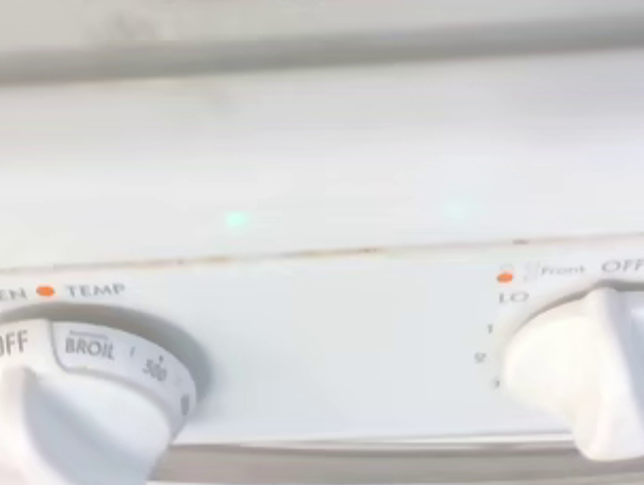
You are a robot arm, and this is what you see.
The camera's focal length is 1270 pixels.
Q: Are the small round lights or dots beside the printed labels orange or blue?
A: Orange
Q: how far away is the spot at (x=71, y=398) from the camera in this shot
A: 29 centimetres
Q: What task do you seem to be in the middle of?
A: You seem to be approaching the stove's control panel, perhaps to turn a knob.
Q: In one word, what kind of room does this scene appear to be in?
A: Kitchen
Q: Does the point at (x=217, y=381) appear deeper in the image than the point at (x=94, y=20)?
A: Yep
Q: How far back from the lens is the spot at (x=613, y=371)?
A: 29 centimetres
